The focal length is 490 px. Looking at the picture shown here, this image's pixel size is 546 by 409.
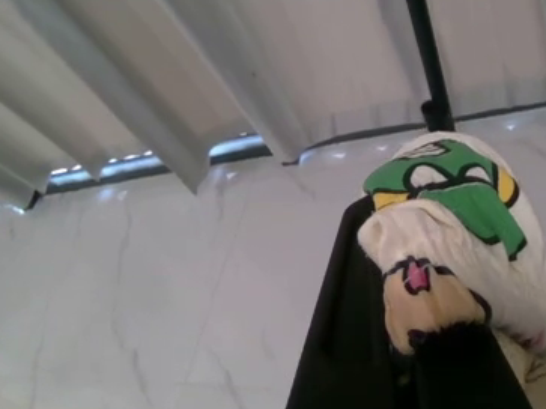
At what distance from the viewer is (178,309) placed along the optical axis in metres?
1.620

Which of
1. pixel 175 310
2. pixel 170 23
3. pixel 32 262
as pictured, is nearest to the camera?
pixel 170 23

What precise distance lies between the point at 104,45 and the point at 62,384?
106.2cm

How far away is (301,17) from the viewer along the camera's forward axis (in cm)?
132.1

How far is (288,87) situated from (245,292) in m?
0.647

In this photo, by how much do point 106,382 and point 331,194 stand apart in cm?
92.2

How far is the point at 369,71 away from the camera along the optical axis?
4.690 feet

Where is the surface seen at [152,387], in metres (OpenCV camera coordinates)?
(-0.348, 0.540, 1.477)

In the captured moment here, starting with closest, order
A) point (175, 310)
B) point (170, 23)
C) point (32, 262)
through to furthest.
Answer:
point (170, 23) → point (175, 310) → point (32, 262)

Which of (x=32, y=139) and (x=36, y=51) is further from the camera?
(x=32, y=139)

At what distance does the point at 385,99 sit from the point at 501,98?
0.361 m

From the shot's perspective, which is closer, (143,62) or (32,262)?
(143,62)

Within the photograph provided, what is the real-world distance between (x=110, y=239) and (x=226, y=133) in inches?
27.49

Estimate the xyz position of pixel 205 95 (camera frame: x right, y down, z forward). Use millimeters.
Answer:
(-193, -323, 1505)

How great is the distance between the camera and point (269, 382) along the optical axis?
130.5 cm

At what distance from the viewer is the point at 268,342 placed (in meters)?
1.387

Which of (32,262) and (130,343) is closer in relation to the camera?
(130,343)

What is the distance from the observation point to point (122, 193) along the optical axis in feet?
6.994

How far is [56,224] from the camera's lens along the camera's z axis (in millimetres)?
2219

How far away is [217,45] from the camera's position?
4.526 feet

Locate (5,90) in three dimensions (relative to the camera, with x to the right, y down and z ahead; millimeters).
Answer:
(-833, -356, 1670)

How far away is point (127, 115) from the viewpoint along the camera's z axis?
153.3cm

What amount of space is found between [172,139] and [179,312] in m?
0.554
